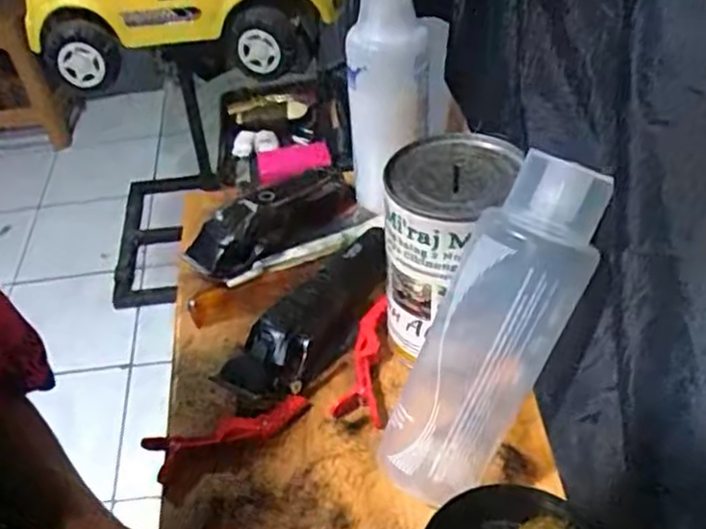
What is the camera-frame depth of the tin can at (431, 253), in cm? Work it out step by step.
Opposite edges: (509, 142), (394, 345)
Physical size across the line of sight: about 15.3 cm
Apparent size = sqrt((509 - 394)^2 + (345 - 142)^2) = 233 px
Focal length: about 670 px
Distance = focal length * physical size / apparent size = 670 * 15.3 / 233 = 44.0 cm
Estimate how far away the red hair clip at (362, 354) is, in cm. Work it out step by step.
Opposite edges: (381, 294), (376, 429)
Physical size across the line of sight: about 9.4 cm
Apparent size = sqrt((381 - 376)^2 + (429 - 294)^2) = 135 px
Distance = focal length * physical size / apparent size = 670 * 9.4 / 135 = 46.7 cm
